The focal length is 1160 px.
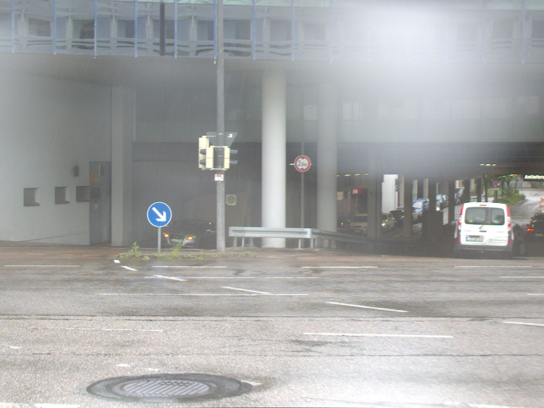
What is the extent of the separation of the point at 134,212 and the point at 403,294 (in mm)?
33354

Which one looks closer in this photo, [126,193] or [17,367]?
[17,367]

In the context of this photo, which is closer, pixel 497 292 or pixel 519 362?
pixel 519 362

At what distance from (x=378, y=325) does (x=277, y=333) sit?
1191 millimetres

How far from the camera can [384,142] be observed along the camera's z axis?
5394 centimetres

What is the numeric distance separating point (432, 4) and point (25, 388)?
29.1 metres

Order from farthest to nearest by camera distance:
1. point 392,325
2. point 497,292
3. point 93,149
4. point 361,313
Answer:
point 93,149 → point 497,292 → point 361,313 → point 392,325

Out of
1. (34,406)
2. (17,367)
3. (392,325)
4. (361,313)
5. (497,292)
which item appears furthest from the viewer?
(497,292)

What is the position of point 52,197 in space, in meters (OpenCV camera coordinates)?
(-8.06, -0.25, 42.84)

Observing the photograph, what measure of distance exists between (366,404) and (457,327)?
14.6ft

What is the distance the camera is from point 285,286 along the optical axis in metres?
17.4

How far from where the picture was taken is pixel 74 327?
41.0 feet

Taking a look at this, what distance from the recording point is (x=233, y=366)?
9.77m

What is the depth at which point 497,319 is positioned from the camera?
519 inches

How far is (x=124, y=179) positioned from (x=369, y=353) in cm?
3865

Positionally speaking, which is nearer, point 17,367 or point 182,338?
point 17,367

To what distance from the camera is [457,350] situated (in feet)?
35.4

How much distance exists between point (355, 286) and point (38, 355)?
7627mm

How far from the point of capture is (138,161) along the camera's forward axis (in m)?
49.1

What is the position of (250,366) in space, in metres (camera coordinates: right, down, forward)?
(-0.18, 1.34, 9.72)

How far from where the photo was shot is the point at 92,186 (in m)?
46.6

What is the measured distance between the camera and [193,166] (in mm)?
57115

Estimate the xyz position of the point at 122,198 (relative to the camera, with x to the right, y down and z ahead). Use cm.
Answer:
(-623, -24, 4862)
